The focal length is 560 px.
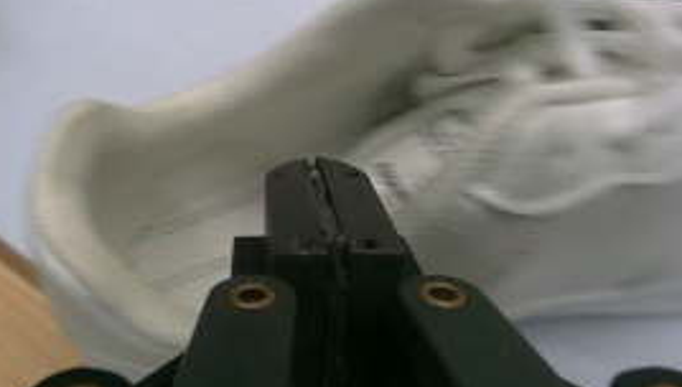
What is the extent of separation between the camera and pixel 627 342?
0.19 meters

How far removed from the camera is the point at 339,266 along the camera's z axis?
81mm

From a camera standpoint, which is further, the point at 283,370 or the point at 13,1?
the point at 13,1

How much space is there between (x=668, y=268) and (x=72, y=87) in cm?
24.9

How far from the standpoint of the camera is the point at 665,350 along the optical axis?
0.19m

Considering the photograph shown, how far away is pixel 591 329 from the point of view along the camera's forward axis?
19.2cm

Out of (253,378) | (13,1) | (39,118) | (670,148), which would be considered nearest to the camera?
(253,378)

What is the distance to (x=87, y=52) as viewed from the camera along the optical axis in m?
0.27

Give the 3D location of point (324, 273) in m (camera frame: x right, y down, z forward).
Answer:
(-0.003, 0.012, 0.081)

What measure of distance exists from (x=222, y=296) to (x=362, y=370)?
2.5 cm

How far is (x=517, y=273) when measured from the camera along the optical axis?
156 millimetres

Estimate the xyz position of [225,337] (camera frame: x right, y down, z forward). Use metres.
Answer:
(-0.013, 0.017, 0.063)

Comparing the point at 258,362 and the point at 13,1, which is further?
the point at 13,1

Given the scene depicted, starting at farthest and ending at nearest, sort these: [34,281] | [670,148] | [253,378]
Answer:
1. [34,281]
2. [670,148]
3. [253,378]

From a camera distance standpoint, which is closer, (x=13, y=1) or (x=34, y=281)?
(x=34, y=281)

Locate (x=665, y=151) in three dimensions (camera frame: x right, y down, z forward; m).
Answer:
(0.078, -0.010, 0.145)

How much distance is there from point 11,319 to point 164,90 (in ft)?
0.39

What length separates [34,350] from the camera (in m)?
0.20

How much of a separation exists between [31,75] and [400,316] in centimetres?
26.2

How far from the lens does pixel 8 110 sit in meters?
0.25

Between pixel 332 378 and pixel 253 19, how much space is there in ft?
0.76

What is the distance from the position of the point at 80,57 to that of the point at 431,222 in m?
0.21

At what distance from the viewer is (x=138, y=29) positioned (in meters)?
0.28
